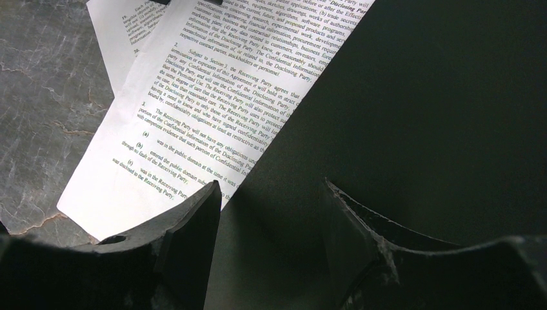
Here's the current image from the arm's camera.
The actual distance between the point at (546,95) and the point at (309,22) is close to 12.9 cm.
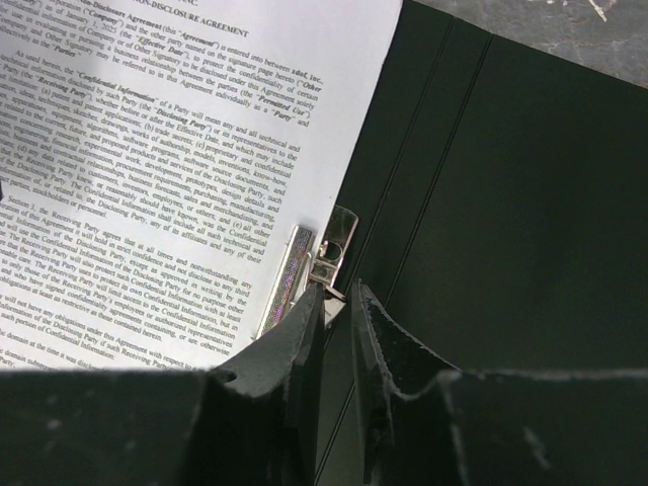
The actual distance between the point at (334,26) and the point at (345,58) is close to 1.6 cm.
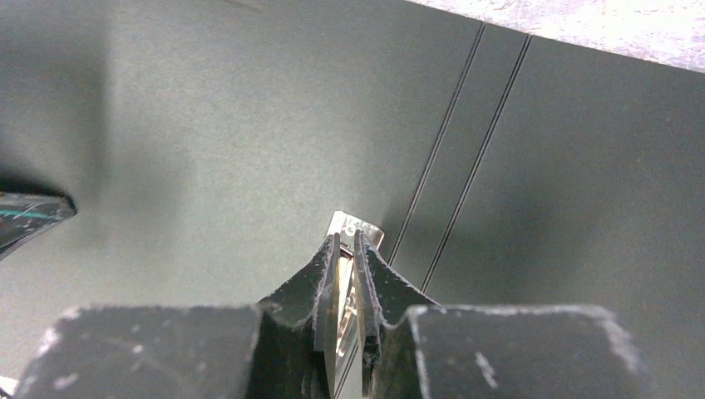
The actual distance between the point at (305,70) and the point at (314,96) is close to 1.4 cm.
